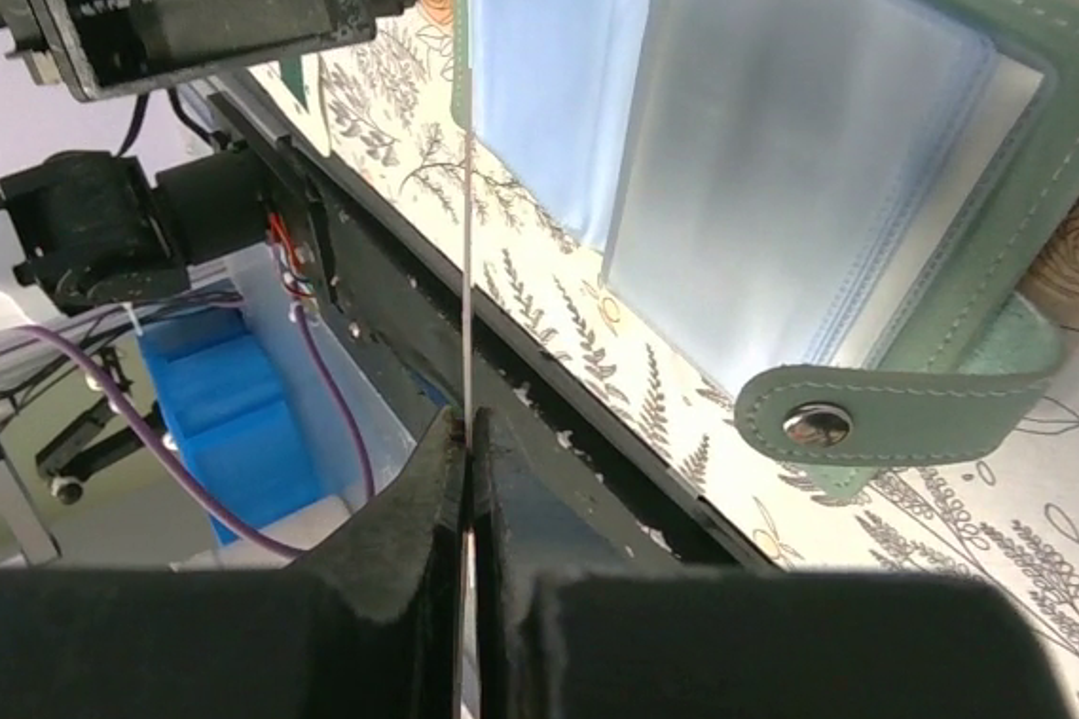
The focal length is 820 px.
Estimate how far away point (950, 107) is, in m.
0.119
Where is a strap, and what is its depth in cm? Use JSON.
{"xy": [850, 424], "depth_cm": 12.2}
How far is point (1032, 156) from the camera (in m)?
0.112
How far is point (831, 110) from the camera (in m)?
0.135
